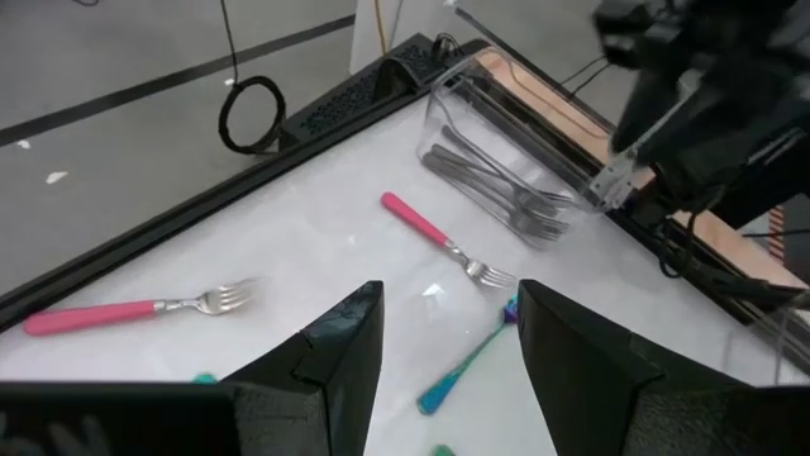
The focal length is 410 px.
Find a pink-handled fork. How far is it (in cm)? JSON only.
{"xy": [482, 272], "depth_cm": 48.8}
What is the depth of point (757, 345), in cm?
53.8
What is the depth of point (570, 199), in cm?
59.4
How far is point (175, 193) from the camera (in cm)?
138.9
